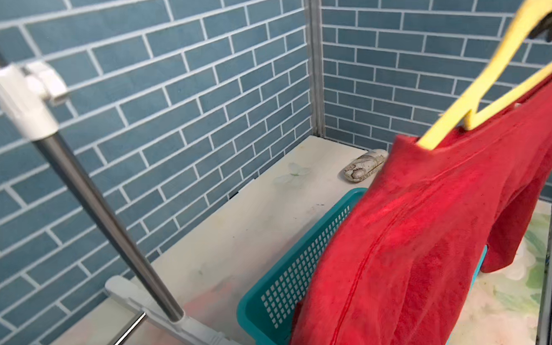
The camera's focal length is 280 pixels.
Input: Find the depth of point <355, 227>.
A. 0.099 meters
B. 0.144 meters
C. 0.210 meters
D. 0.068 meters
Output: B
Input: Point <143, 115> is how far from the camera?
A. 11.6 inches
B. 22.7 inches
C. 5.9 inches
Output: B
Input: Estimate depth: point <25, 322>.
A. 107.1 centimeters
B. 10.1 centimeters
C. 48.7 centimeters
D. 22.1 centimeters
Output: C
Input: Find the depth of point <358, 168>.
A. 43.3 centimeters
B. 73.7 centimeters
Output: B
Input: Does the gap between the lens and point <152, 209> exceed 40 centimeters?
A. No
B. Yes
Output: B
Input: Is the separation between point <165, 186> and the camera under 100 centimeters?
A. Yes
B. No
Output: A
